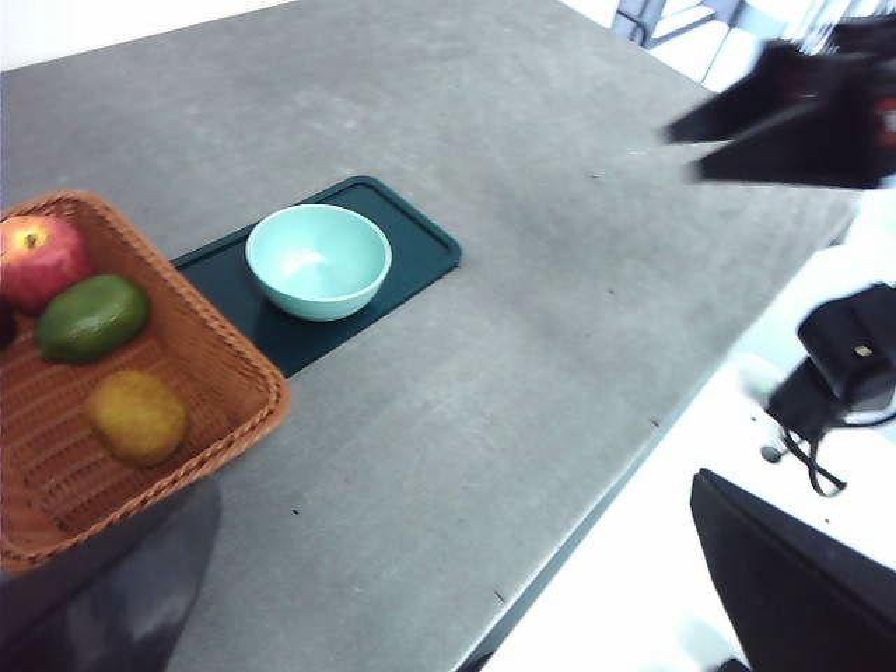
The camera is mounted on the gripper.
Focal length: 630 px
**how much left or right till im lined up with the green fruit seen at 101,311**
left: 26.5 centimeters

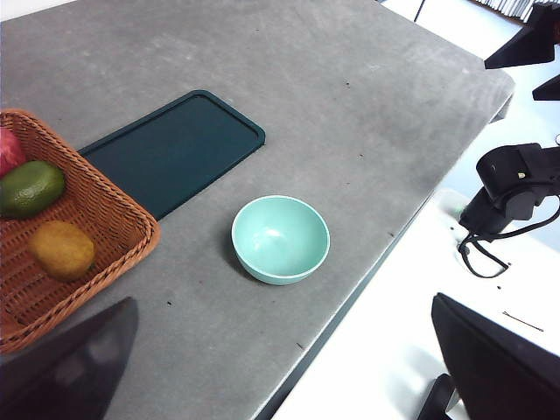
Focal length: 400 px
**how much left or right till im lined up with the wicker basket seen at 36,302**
left: 26.9 centimeters

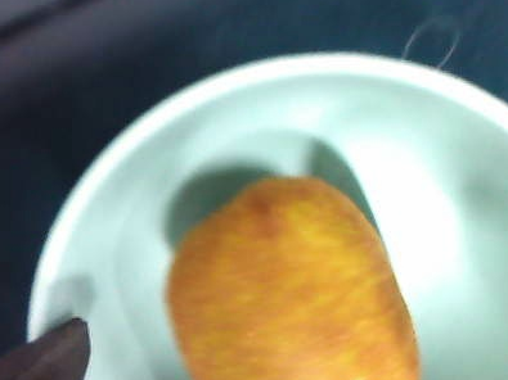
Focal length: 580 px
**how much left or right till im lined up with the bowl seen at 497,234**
right: 5.3 centimeters

